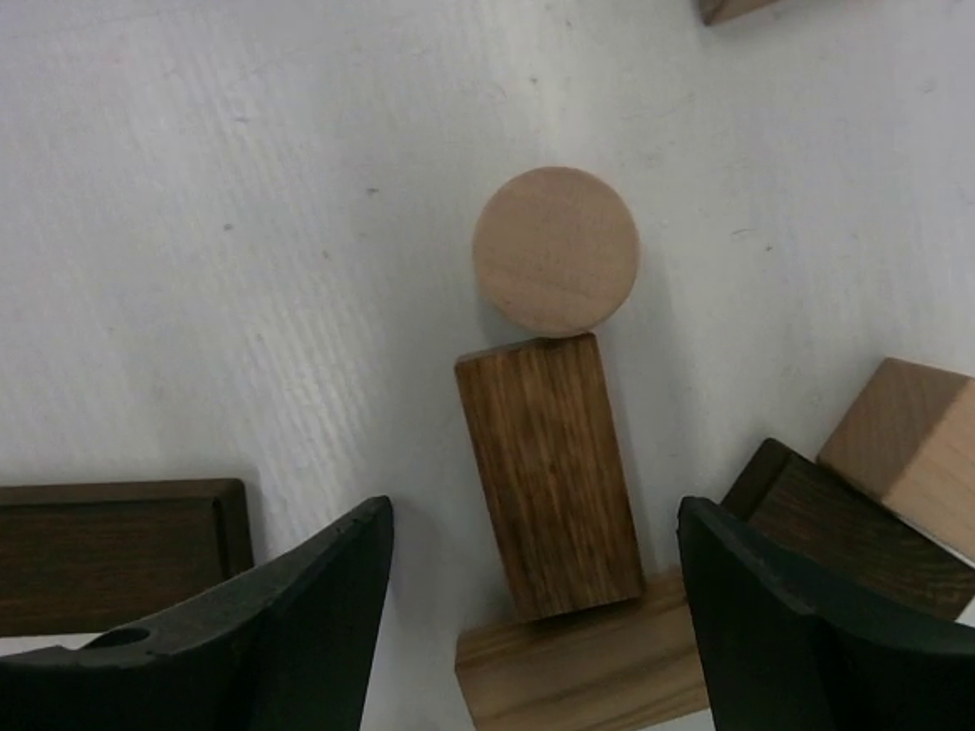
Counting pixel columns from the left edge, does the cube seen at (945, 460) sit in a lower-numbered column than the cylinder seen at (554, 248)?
no

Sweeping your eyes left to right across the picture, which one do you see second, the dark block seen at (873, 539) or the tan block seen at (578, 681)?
the dark block

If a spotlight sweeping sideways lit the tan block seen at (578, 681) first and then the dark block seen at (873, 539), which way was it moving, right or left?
right

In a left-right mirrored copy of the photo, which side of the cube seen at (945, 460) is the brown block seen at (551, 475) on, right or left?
right

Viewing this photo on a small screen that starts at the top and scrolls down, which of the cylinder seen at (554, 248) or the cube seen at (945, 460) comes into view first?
the cylinder

